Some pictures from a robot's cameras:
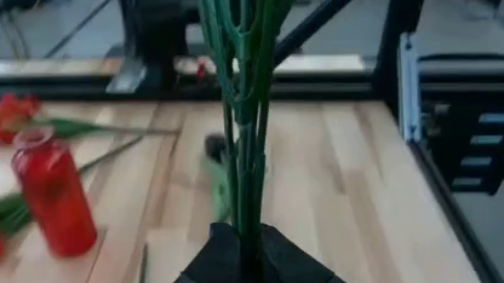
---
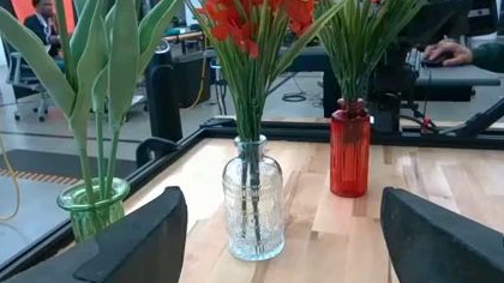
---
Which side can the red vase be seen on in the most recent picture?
right
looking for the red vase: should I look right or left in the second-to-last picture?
left
